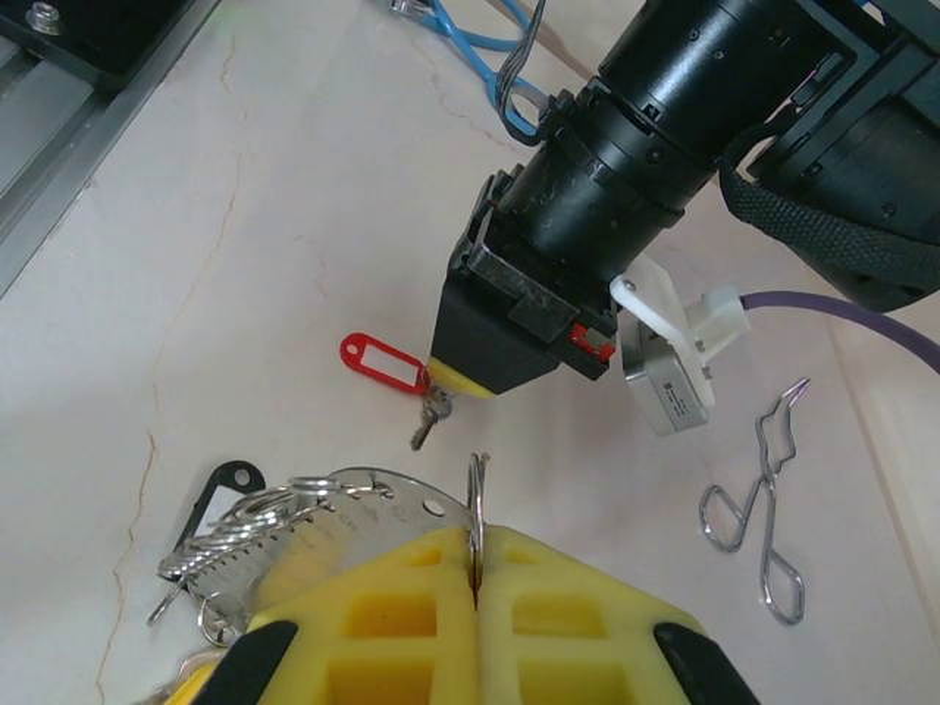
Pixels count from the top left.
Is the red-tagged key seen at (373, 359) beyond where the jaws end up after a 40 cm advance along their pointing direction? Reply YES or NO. NO
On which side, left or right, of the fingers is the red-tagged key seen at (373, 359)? left
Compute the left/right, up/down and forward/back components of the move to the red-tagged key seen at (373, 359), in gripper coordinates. left by 4.9 cm, down by 5.9 cm, forward by 18.5 cm
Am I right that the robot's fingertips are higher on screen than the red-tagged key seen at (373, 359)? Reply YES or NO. NO
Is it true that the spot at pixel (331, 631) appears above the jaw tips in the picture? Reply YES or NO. NO
